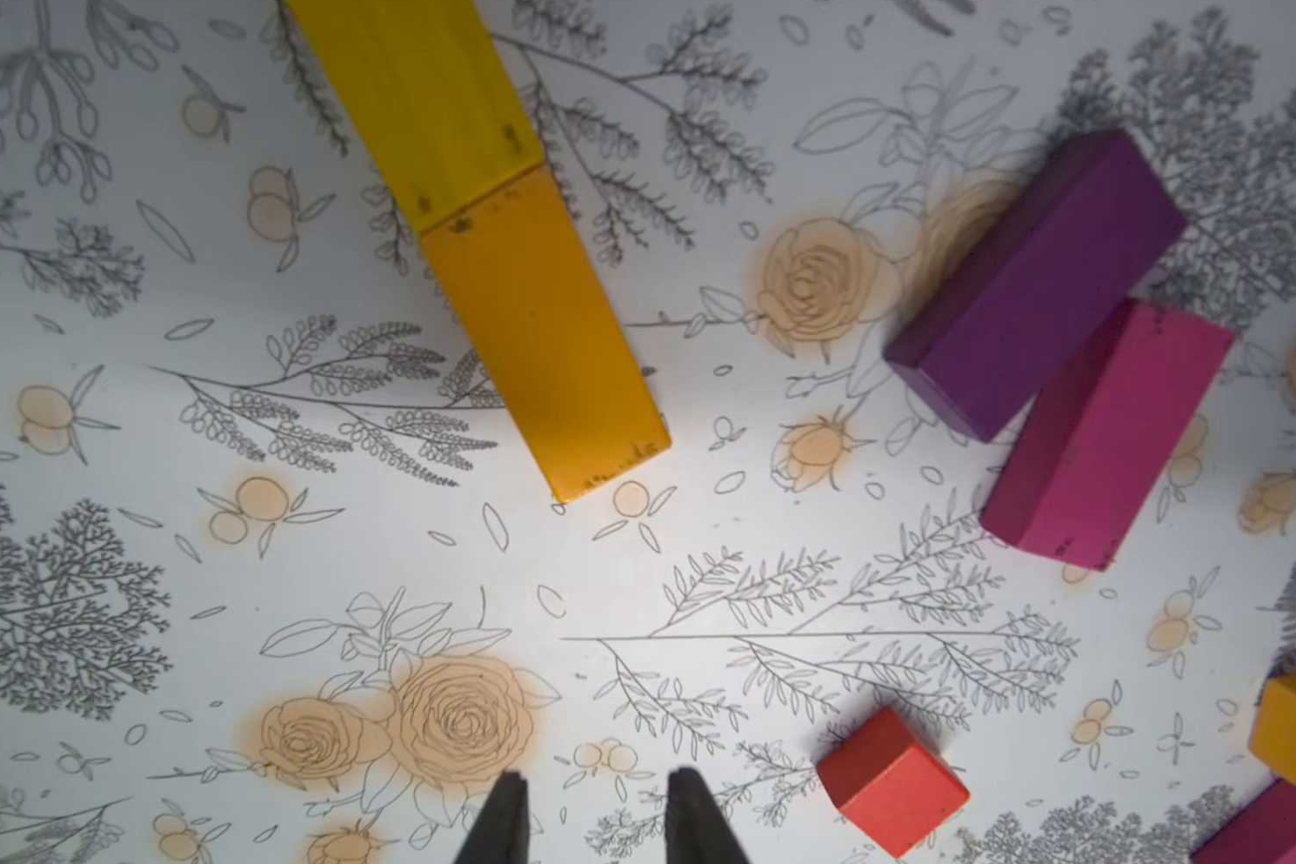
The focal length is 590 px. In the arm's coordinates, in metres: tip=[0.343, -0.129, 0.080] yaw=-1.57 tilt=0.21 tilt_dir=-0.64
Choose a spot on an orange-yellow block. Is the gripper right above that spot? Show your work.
Orange-yellow block: pixel (541, 333)
Spot straight below the gripper: (559, 593)
Error right in the picture ≈ -0.004 m
Error up in the picture ≈ 0.064 m
Picture right, in the arm's axes = (cos(yaw), sin(yaw)) = (cos(-1.57), sin(-1.57)) = (0.001, -1.000)
Picture up, in the arm's axes = (-sin(yaw), cos(yaw)) = (1.000, 0.001)
Move = error right × picture right + error up × picture up = -0.004 × (0.001, -1.000) + 0.064 × (1.000, 0.001) = (0.064, 0.004) m
Target = tip + move = (0.343, -0.129) + (0.064, 0.004) = (0.407, -0.125) m
Length of the move = √(0.064² + 0.004²) = 0.064 m
Lined up (within 0.02 m)? 0.064 ≥ 0.02, so no
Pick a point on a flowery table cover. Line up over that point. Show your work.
Flowery table cover: pixel (650, 559)
Spot straight below the gripper: (559, 593)
Error right in the picture ≈ 0.024 m
Error up in the picture ≈ 0.008 m
Picture right, in the arm's axes = (cos(yaw), sin(yaw)) = (cos(-1.57), sin(-1.57)) = (0.001, -1.000)
Picture up, in the arm's axes = (-sin(yaw), cos(yaw)) = (1.000, 0.001)
Move = error right × picture right + error up × picture up = 0.024 × (0.001, -1.000) + 0.008 × (1.000, 0.001) = (0.008, -0.024) m
Target = tip + move = (0.343, -0.129) + (0.008, -0.024) = (0.351, -0.153) m
Length of the move = √(0.008² + (-0.024)²) = 0.025 m
Lined up to begin with (within 0.02 m)? 0.025 ≥ 0.02, so no
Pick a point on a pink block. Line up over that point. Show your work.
Pink block: pixel (1100, 433)
Spot straight below the gripper: (559, 593)
Error right in the picture ≈ 0.128 m
Error up in the picture ≈ 0.041 m
Picture right, in the arm's axes = (cos(yaw), sin(yaw)) = (cos(-1.57), sin(-1.57)) = (0.001, -1.000)
Picture up, in the arm's axes = (-sin(yaw), cos(yaw)) = (1.000, 0.001)
Move = error right × picture right + error up × picture up = 0.128 × (0.001, -1.000) + 0.041 × (1.000, 0.001) = (0.041, -0.128) m
Target = tip + move = (0.343, -0.129) + (0.041, -0.128) = (0.384, -0.257) m
Length of the move = √(0.041² + (-0.128)²) = 0.134 m
Lined up to begin with (within 0.02 m)? 0.134 ≥ 0.02, so no
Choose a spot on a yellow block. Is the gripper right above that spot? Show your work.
Yellow block: pixel (415, 81)
Spot straight below the gripper: (559, 593)
Error right in the picture ≈ -0.026 m
Error up in the picture ≈ 0.107 m
Picture right, in the arm's axes = (cos(yaw), sin(yaw)) = (cos(-1.57), sin(-1.57)) = (0.001, -1.000)
Picture up, in the arm's axes = (-sin(yaw), cos(yaw)) = (1.000, 0.001)
Move = error right × picture right + error up × picture up = -0.026 × (0.001, -1.000) + 0.107 × (1.000, 0.001) = (0.107, 0.026) m
Target = tip + move = (0.343, -0.129) + (0.107, 0.026) = (0.450, -0.103) m
Length of the move = √(0.107² + 0.026²) = 0.110 m
Lined up (within 0.02 m)? 0.110 ≥ 0.02, so no
